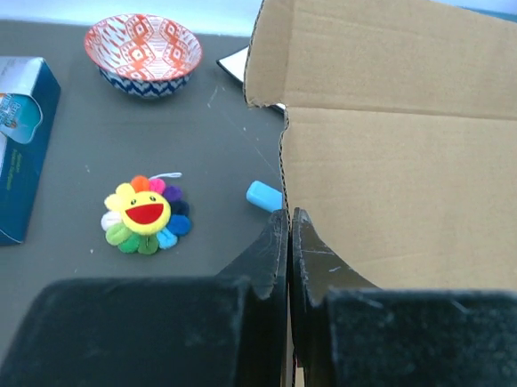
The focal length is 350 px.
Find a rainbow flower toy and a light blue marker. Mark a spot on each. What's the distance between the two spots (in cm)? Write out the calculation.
Rainbow flower toy: at (145, 221), depth ≈ 29.2 cm
Light blue marker: at (263, 196), depth ≈ 34.2 cm
Difference in the image plane ≈ 9.8 cm
Depth difference = 34.2 − 29.2 = 5.0 cm
Straight-line distance = √(difference in the image plane² + depth difference²) = √(9.8² + 5.0²) = 11.0 cm
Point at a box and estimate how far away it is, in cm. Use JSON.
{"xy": [30, 91], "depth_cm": 31.4}
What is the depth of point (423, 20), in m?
0.168
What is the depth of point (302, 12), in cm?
15.0
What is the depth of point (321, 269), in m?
0.085
